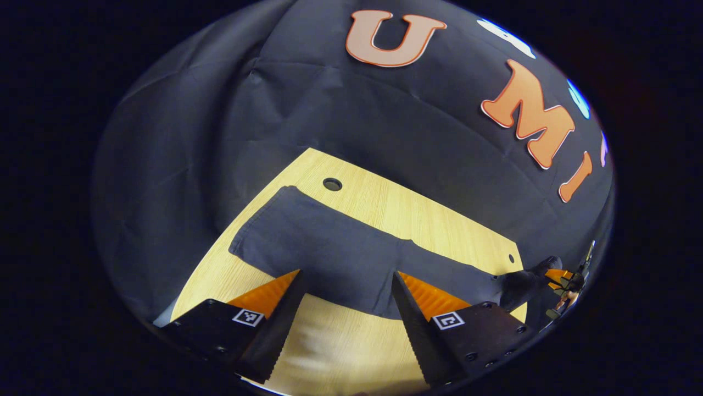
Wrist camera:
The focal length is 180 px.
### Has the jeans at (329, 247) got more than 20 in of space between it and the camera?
No.

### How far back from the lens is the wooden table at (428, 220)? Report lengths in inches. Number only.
20.2

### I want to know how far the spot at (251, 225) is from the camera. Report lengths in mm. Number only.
304

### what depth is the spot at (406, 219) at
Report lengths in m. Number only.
0.483

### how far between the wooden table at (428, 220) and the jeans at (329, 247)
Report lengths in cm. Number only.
33.9

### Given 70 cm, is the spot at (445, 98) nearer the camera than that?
Yes.

